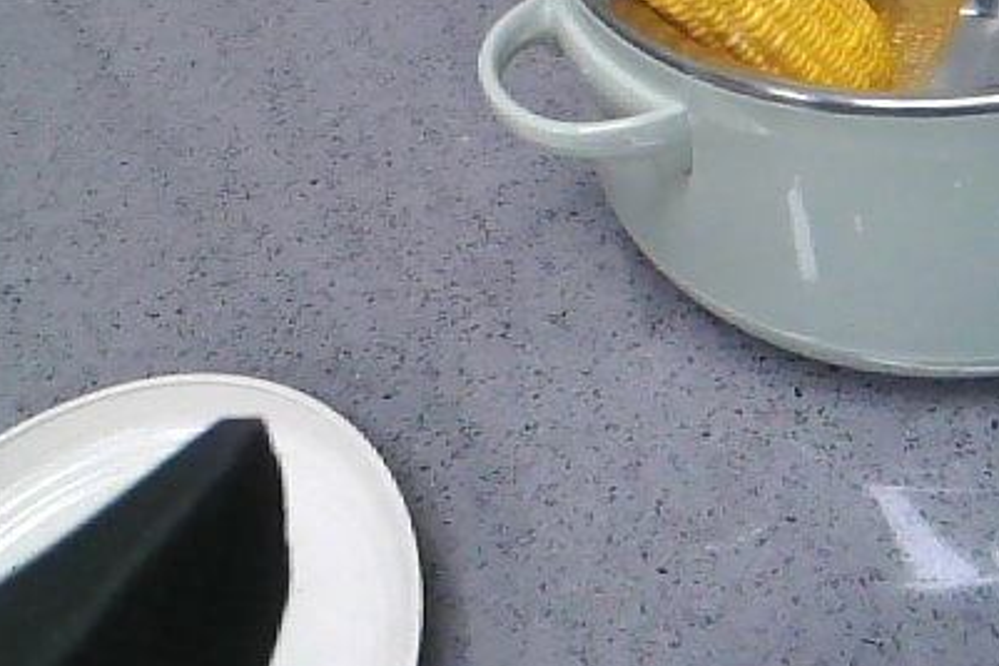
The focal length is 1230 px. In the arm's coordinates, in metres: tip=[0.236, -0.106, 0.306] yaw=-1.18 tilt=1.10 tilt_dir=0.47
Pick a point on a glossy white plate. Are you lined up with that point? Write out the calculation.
Glossy white plate: pixel (359, 602)
Going straight down, the gripper lands: below the picture
Offset right in the picture ≈ -0.122 m
Offset up in the picture ≈ 0.089 m
Picture right, in the arm's axes = (cos(yaw), sin(yaw)) = (cos(-1.18), sin(-1.18)) = (0.381, -0.925)
Picture up, in the arm's axes = (-sin(yaw), cos(yaw)) = (0.925, 0.381)
Move = offset right * picture right + offset up * picture up = -0.122 * (0.381, -0.925) + 0.089 * (0.925, 0.381) = (0.036, 0.147) m
Target = tip + move = (0.236, -0.106) + (0.036, 0.147) = (0.272, 0.041) m
Distance to move = sqrt(0.036^2 + 0.147^2) = 0.151 m
Lined up (within 0.02 m)? 0.151 >= 0.02, so no
